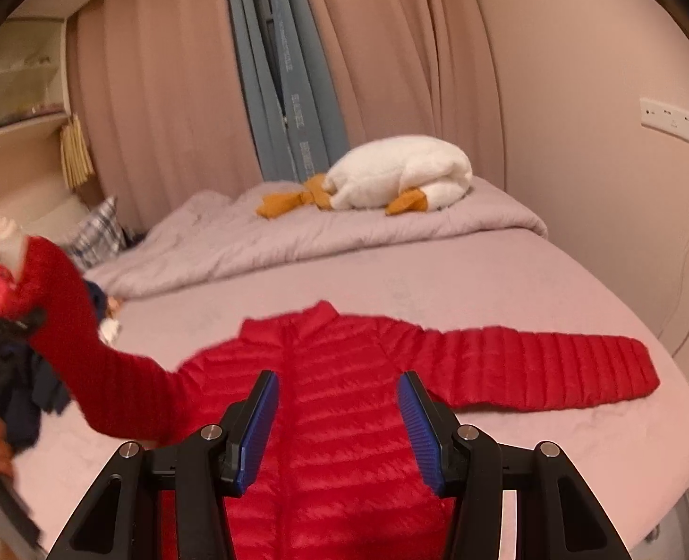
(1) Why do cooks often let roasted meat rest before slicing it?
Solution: Resting helps the meat hold on to more of its juices when it is cut.
(2) the depth at the spot at (199, 184)?
Solution: 133.7 centimeters
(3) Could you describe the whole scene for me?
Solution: A red quilted jacket is laid out on a pale pinkish bed, with one sleeve stretched flat and the other raised at the left. Behind it are a rumpled quilt and a white and orange plush toy, in front of pink and blue-grey curtains. Two dark gripper fingers with blue pads reach in from the bottom of the view.
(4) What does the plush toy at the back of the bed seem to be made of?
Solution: It seems to be made of soft, fluffy fabric with some kind of stuffing inside.
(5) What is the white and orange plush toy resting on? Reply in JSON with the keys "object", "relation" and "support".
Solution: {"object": "white and orange plush toy", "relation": "on", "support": "rumpled quilt"}
